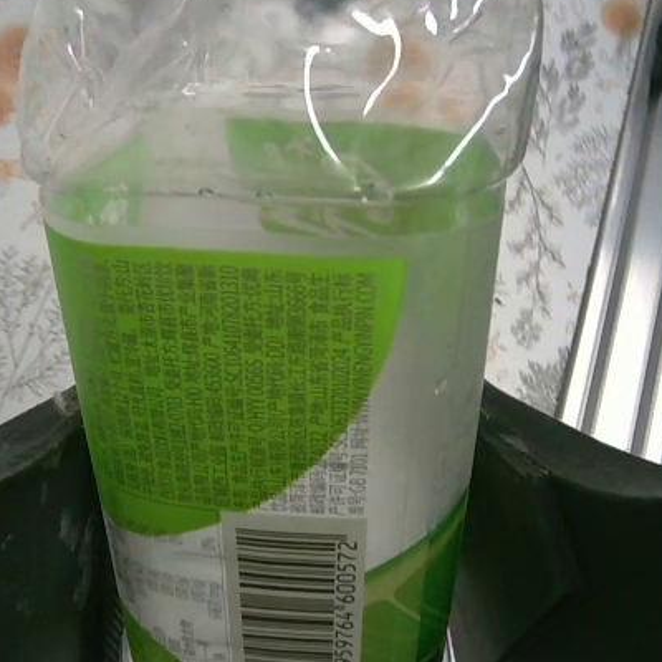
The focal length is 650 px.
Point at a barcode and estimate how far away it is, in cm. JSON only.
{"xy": [297, 601], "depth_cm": 7.8}
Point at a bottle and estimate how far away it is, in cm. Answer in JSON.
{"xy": [278, 83], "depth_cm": 6.1}
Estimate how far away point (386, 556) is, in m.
0.075
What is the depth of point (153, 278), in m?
0.062
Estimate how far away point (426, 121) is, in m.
0.060
